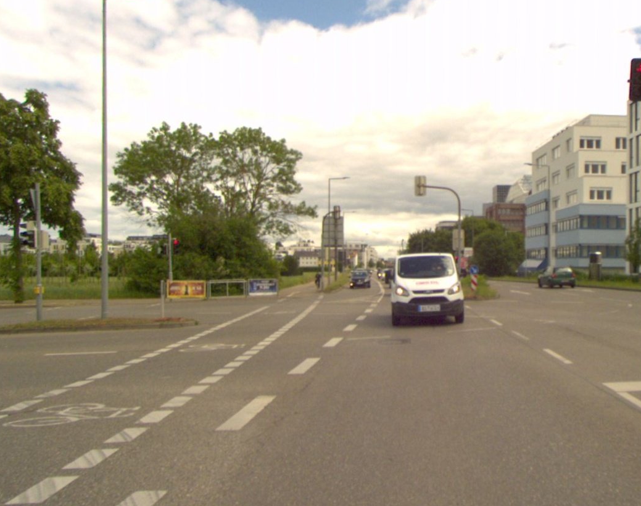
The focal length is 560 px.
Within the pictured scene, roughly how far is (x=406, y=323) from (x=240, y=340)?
500 centimetres

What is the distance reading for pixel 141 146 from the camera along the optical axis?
41998mm

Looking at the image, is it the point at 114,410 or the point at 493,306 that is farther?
the point at 493,306

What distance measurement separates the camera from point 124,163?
40.9 metres

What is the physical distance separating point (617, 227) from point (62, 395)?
70963 mm

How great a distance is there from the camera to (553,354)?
9.47 m

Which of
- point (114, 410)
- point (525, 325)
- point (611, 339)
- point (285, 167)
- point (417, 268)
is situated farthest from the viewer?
point (285, 167)

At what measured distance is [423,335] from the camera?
528 inches

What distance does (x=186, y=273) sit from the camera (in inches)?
1467

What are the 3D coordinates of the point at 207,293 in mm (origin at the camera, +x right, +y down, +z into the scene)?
(-5568, 2177, 30693)

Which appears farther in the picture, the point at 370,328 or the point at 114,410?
the point at 370,328

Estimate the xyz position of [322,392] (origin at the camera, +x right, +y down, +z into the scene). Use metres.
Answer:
(0.09, 1.93, 7.74)

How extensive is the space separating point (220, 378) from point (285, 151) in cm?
3799

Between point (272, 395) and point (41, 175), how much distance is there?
2720 centimetres

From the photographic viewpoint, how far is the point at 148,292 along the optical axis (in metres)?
36.9

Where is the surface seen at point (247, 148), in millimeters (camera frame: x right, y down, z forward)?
(-5063, -7765, 44259)

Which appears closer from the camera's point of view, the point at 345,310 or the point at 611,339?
the point at 611,339

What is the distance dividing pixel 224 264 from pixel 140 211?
15580mm

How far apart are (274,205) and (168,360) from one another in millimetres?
34936

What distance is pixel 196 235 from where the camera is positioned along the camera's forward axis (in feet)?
126

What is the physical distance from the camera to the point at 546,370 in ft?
26.6

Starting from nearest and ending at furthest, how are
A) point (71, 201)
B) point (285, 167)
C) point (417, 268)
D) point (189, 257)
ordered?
1. point (417, 268)
2. point (71, 201)
3. point (189, 257)
4. point (285, 167)

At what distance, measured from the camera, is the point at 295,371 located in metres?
9.61
